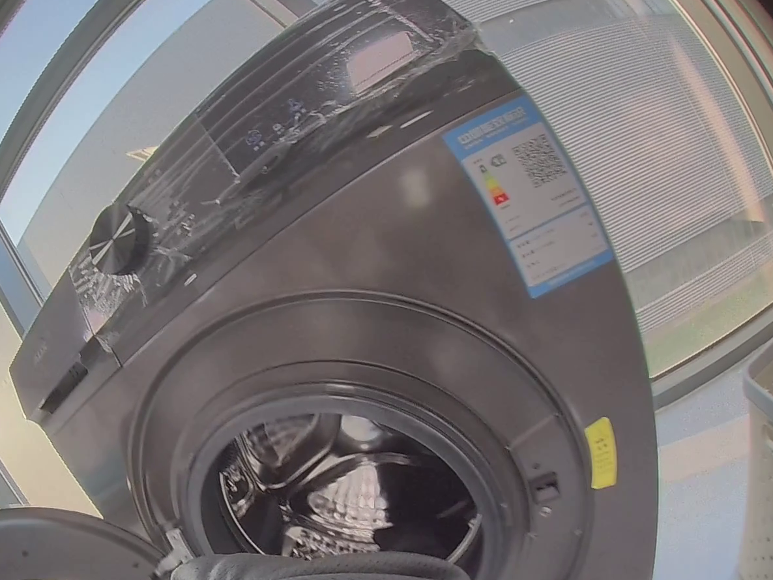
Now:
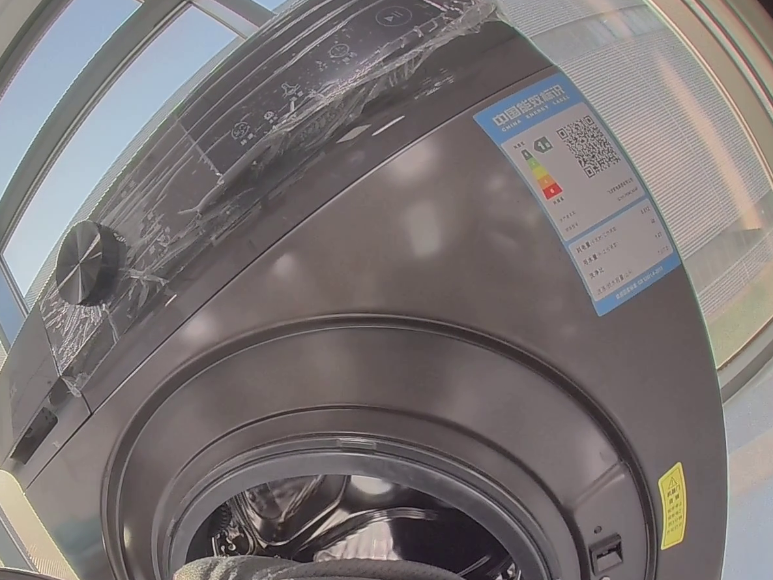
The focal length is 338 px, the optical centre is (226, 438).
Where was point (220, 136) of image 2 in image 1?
[236, 140]
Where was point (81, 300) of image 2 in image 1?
[115, 271]
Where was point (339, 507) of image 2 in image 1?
[331, 452]
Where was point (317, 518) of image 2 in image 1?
[310, 462]
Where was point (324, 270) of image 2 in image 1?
[318, 255]
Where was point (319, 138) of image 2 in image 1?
[317, 149]
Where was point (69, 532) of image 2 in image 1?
[94, 472]
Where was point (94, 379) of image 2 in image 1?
[124, 337]
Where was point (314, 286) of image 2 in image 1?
[310, 267]
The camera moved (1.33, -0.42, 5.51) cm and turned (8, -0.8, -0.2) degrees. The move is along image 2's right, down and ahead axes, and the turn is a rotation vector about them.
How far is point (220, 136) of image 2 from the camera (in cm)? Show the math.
In image 1: (236, 140)
Lens distortion: too large to triangulate
Depth by eye ≈ 14.7 cm
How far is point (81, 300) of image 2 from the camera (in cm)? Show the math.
In image 1: (115, 271)
Lens distortion: too large to triangulate
Depth by eye ≈ 20.9 cm
